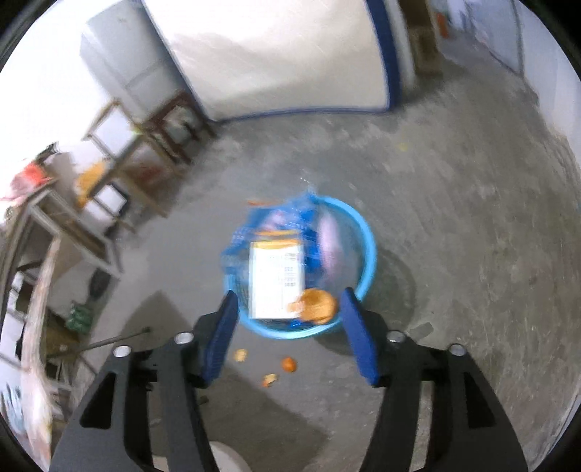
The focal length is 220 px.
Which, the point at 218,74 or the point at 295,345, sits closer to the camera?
the point at 295,345

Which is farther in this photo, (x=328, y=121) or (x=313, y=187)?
(x=328, y=121)

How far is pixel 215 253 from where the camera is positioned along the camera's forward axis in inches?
29.55

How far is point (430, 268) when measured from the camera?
1.432 feet

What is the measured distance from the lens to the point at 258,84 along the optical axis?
41.42 inches

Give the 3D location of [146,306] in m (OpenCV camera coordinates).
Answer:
(-0.589, 0.280, 0.772)

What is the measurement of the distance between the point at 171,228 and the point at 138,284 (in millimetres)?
324

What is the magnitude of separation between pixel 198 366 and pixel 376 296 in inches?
18.35

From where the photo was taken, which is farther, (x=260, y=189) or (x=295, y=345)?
(x=260, y=189)

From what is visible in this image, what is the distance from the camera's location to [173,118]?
109.0 centimetres

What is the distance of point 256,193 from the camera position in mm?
834

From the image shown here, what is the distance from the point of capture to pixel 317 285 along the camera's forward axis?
305 mm

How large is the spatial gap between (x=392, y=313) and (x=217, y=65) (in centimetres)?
154.7

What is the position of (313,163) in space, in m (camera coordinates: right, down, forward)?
(0.094, -0.282, 0.796)

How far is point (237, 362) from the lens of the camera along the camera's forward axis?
508mm

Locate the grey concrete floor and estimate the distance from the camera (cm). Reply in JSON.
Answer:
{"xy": [454, 218], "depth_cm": 46.4}

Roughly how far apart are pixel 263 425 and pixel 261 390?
9.5cm

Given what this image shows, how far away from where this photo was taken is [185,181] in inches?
46.94
